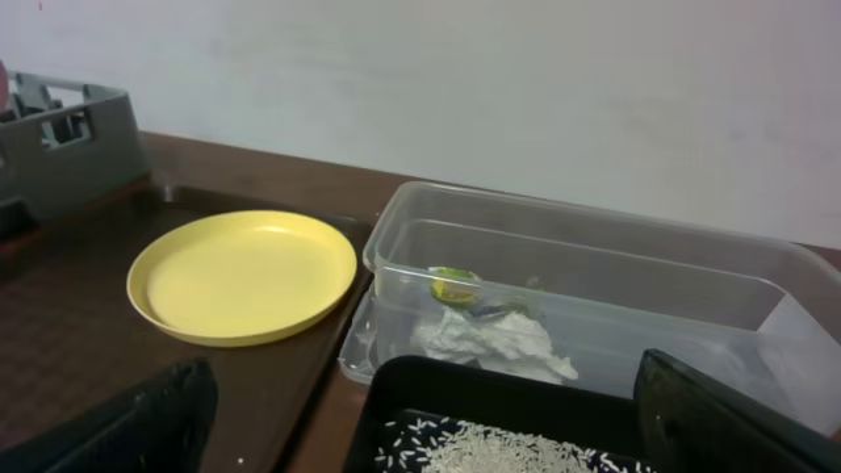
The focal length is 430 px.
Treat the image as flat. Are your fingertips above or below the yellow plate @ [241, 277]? Below.
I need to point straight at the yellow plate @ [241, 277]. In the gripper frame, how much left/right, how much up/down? 15.8 cm left / 12.1 cm down.
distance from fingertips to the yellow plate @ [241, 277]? About 32.4 cm.
